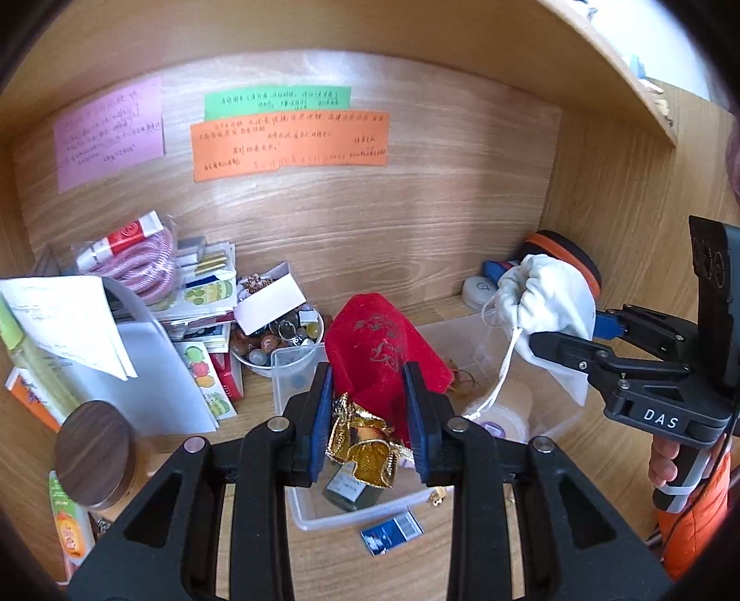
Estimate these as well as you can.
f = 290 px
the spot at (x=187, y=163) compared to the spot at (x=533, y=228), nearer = the spot at (x=187, y=163)
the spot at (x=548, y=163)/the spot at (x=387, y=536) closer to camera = the spot at (x=387, y=536)
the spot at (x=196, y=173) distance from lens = 0.23 m
